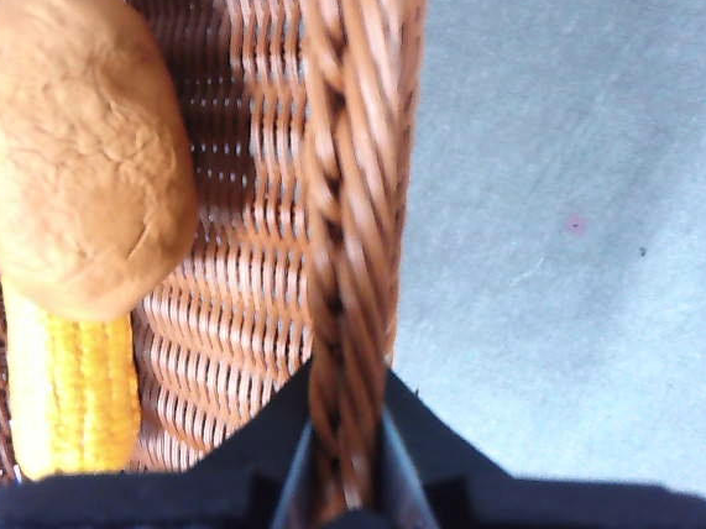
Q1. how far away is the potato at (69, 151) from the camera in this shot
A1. 14.1 cm

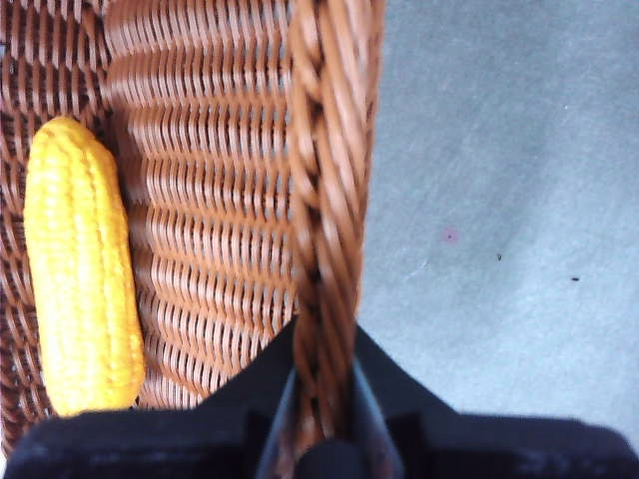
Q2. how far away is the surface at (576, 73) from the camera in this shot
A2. 31.6 cm

